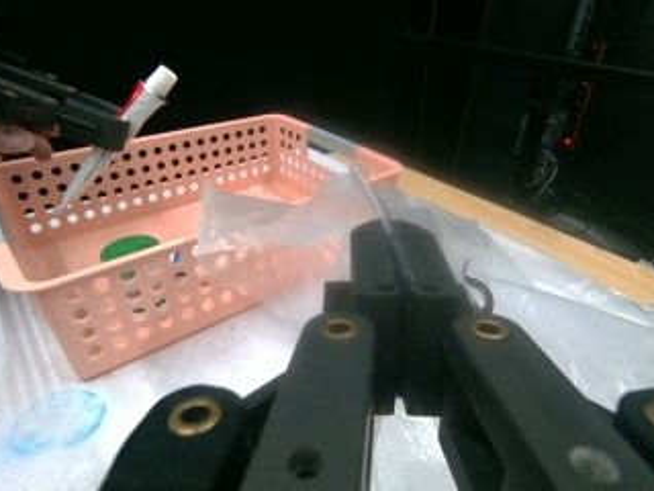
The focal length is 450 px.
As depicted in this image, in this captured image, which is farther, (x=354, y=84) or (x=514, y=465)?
(x=354, y=84)

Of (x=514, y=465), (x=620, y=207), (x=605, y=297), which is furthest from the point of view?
(x=620, y=207)

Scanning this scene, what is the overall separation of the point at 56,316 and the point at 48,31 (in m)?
0.852

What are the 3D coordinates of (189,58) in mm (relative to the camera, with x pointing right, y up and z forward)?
(-326, 445, 1072)

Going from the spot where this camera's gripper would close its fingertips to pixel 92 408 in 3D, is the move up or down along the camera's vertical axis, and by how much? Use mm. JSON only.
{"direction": "down", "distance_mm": 91}

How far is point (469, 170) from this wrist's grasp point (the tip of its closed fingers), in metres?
1.563

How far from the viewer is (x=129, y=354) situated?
300mm

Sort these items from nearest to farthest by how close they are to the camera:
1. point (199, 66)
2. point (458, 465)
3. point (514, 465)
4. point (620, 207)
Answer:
point (514, 465), point (458, 465), point (199, 66), point (620, 207)

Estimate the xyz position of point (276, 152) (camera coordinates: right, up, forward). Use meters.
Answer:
(-0.058, 0.110, 0.530)

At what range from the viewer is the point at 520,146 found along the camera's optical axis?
1.703 m

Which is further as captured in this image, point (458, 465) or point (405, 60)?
point (405, 60)

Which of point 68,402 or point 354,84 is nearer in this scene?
point 68,402

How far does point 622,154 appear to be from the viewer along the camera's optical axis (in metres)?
1.670

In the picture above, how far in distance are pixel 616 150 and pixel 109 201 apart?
6.182ft

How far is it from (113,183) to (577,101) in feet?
6.408

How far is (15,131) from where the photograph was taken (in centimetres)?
29.4

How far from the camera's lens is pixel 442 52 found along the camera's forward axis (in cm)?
124.0

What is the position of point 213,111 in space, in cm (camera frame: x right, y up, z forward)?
(-29.2, 34.7, 117.0)

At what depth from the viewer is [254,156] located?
52.3 centimetres

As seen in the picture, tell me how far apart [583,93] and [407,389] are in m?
2.118

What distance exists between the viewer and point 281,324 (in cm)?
33.6

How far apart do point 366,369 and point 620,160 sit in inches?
79.40

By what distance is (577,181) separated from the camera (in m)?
1.890

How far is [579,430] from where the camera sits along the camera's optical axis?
0.049 m

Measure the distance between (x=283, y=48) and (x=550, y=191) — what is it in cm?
129.7

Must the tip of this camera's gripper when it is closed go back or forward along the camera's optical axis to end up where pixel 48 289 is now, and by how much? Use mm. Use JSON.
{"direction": "forward", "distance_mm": 130}

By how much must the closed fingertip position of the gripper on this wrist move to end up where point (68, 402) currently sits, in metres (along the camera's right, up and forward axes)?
(-0.172, -0.089, 0.167)
